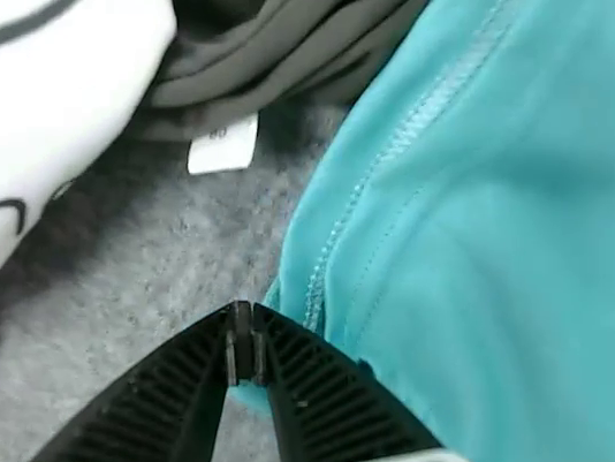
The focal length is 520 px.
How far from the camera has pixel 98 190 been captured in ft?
0.44

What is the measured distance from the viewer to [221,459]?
0.477ft

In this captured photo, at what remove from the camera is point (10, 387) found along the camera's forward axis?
13.8 cm

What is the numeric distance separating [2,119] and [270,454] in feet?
0.36

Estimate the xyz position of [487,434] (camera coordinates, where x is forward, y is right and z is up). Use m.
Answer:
(0.134, 0.045, -0.051)

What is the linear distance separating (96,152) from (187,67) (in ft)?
0.08

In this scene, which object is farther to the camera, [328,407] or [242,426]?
[242,426]

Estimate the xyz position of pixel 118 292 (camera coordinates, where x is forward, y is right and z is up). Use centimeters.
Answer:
(13.8, -5.1, -1.6)

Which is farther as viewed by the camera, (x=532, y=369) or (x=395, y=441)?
(x=532, y=369)

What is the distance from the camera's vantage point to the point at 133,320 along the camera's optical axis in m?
0.14

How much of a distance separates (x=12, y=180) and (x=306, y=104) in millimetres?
73

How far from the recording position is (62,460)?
0.252 ft

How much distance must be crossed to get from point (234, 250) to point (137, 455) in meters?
0.07

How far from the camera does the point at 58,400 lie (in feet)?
0.46

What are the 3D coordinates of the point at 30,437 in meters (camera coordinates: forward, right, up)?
(0.140, -0.076, -0.057)

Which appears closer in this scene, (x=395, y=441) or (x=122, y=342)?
(x=395, y=441)

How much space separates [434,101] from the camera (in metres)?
0.11

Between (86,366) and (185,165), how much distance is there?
61 mm

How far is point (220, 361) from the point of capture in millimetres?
110

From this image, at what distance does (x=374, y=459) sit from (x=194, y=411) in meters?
0.03

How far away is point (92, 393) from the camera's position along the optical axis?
0.460ft
